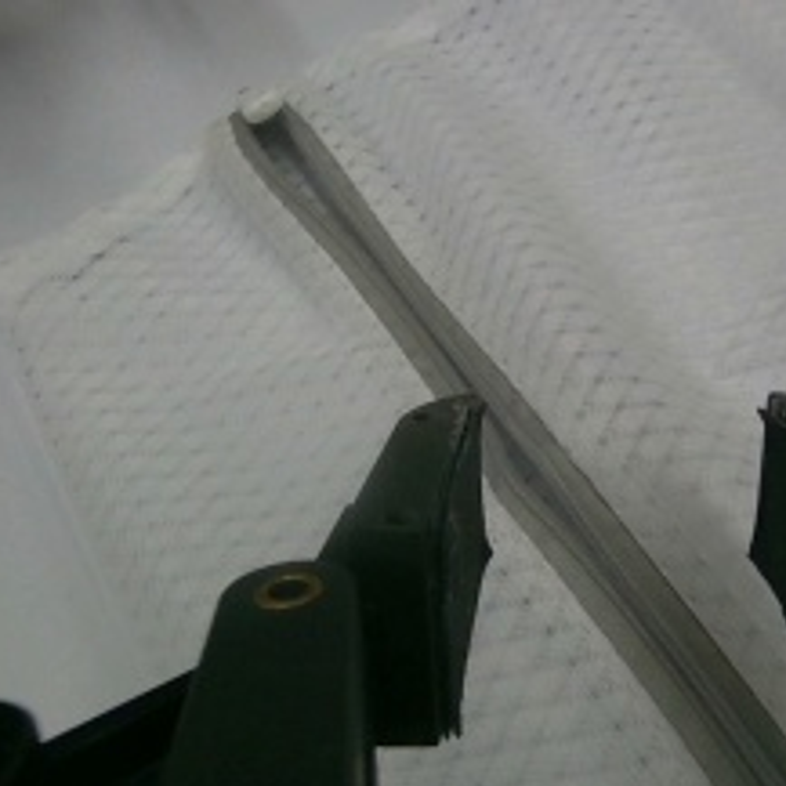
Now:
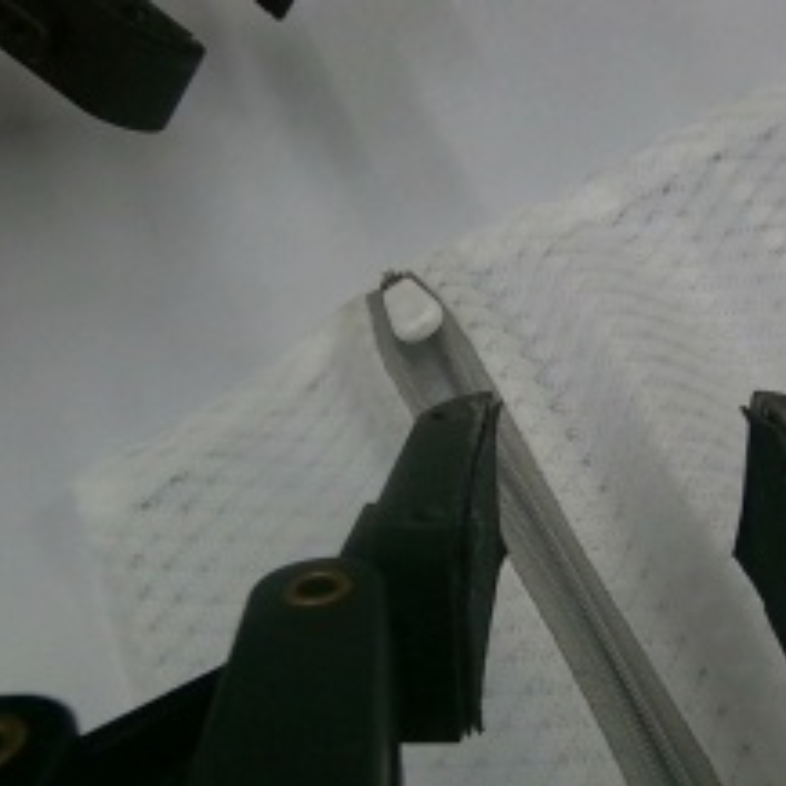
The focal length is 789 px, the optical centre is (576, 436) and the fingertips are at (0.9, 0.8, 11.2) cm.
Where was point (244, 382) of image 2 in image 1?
[124, 186]
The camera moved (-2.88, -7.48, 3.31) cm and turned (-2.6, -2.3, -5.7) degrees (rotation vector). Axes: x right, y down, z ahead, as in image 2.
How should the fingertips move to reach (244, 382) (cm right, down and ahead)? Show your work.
Same point in image 1: (124, 186)
Lens distortion: small
With the camera's turn undone = (124, 186) rotated by (2.6, 2.3, 5.7) degrees = (186, 110)
Disparity in y = 110 - 382 = -272 px
Pixels from centre = 110 - 436 = -326 px
Depth = (focal length * move down - pixels from centre * move ahead) / disparity = (789 * (-7.48) - (-326) * 3.31) / (-272) = (-5901.72 - (-1079.06)) / (-272) = -4822.66 / (-272) = 17.7 cm
Right of the camera = (x - centre x) * depth / focal length = (244 - 576) * 17.7 / 789 = -7.4 cm
Down from the camera = (y - centre y) * depth / focal length = (382 - 436) * 17.7 / 789 = -1.2 cm
From the fingertips = (right, down, depth) - fingertips = (-7.4, -1.2, 17.7) - (0.9, 0.8, 11.2) = (-8.3, -2.0, 6.5) cm
If I closed now, would that point be between the fingertips? no
